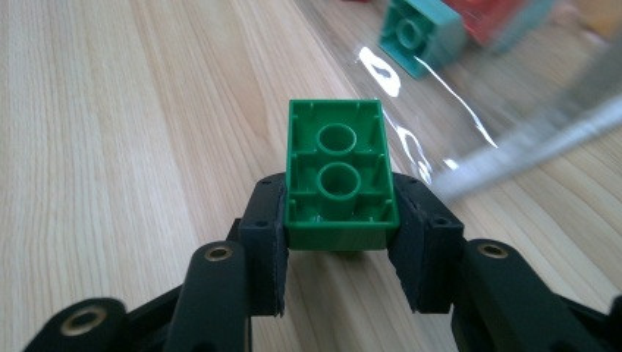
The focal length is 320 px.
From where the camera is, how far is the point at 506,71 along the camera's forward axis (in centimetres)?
16.9

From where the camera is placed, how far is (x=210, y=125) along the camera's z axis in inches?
5.63

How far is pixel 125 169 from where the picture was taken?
0.130 meters

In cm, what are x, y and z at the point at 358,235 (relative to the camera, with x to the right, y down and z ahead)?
(1.2, 1.5, 8.1)

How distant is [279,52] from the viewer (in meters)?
0.168

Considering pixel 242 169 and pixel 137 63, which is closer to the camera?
pixel 242 169

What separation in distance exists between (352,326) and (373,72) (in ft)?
0.393

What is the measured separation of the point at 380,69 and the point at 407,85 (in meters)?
0.016

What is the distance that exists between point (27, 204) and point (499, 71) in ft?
0.737

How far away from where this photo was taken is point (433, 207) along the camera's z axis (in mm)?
75

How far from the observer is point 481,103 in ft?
0.515

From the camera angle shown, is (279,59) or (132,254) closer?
(132,254)

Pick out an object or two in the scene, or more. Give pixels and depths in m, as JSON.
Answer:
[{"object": "teal brick", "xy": [421, 34], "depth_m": 0.151}, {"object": "green brick", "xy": [338, 176], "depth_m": 0.087}]

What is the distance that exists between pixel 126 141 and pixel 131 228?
41 millimetres

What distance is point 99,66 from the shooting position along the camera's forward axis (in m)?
0.157

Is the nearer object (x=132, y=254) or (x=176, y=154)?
(x=132, y=254)

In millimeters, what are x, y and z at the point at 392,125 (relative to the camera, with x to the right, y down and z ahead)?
(38, -24, 148)

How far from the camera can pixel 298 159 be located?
3.49 inches
